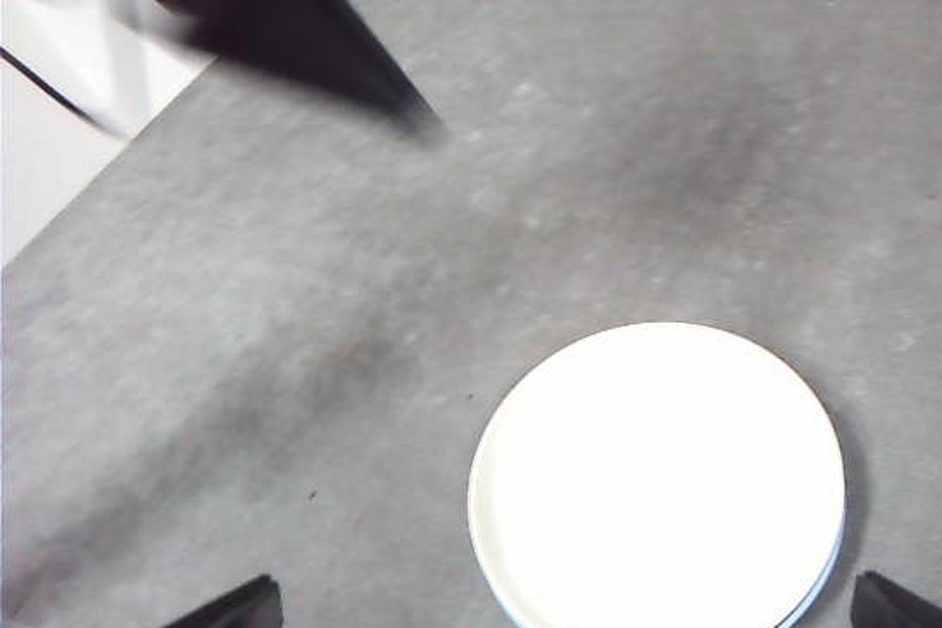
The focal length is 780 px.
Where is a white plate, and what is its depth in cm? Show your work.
Location: (658, 478)
Endpoints: (468, 500), (842, 500)
Span in pixels = 842 - 468 = 374 px
Actual span ≈ 20.4 cm
Distance from the camera = focal length · actual span / span in pixels = 780 · 20.4 / 374 = 42.5 cm
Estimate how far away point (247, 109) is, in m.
0.809
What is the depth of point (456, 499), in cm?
48.0
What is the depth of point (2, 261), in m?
0.757
